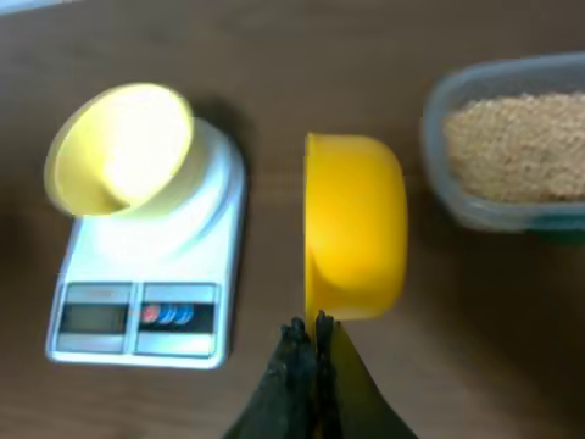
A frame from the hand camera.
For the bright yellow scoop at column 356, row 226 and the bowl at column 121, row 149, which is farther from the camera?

bowl

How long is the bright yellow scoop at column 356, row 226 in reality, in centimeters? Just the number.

5.6

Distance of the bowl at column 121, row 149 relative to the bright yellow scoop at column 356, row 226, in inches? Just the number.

11.7

